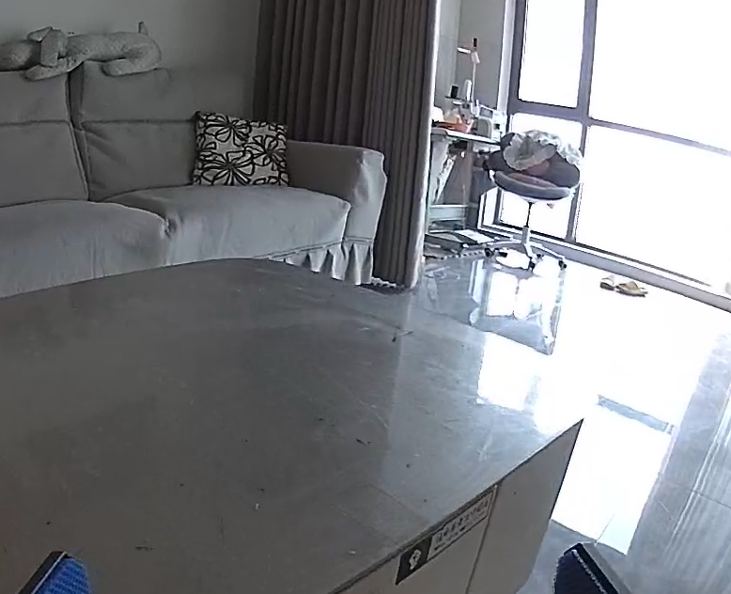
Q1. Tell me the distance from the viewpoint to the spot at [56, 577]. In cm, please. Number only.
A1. 8.1

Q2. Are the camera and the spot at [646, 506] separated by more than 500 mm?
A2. Yes

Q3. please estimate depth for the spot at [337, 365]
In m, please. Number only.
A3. 0.586

